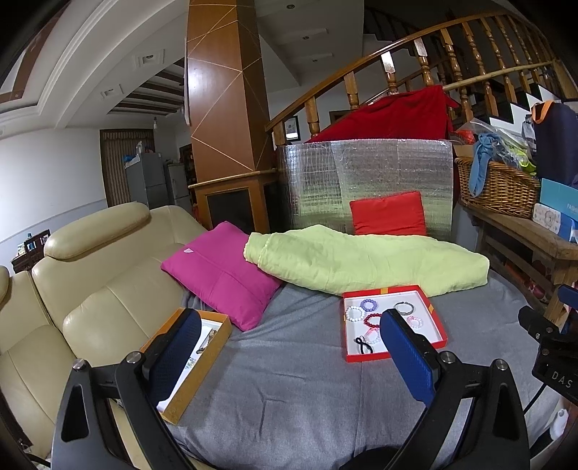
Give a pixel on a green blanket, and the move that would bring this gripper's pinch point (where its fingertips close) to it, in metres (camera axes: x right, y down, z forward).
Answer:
(361, 258), offset (0.258, 0.003, 0.621)

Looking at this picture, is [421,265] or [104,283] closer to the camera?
[104,283]

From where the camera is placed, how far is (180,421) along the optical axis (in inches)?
13.57

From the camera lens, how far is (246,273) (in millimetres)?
733

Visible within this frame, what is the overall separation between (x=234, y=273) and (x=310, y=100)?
3.494 feet

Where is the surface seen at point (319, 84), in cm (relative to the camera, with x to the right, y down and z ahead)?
(18.1, -95.4, 103.1)

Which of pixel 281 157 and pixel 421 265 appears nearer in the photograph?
pixel 421 265

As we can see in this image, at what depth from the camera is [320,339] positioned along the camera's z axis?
557 millimetres

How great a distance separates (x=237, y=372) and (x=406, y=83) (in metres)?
2.895

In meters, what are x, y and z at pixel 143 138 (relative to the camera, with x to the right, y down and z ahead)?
(-3.367, -2.542, 3.881)

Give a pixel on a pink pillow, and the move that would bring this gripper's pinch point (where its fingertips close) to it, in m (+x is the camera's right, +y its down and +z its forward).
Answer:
(220, 274), offset (-0.224, 0.053, 0.571)

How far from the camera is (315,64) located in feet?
10.259

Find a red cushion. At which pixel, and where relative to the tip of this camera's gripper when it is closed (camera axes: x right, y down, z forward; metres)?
(388, 213), offset (0.533, -0.216, 0.955)

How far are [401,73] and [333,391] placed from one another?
4.625 metres

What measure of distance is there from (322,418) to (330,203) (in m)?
1.095

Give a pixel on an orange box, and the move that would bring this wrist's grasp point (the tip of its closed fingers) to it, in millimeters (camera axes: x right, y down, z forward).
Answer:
(202, 365), offset (-217, 262, 345)

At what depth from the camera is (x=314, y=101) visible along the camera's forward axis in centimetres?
109.2

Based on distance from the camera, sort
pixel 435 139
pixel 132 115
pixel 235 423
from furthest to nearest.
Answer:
pixel 132 115 > pixel 435 139 > pixel 235 423

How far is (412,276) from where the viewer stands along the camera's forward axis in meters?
0.670

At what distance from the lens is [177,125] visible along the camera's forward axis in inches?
178.17

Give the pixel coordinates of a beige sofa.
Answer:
(90,274)

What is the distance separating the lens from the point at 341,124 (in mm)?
1058
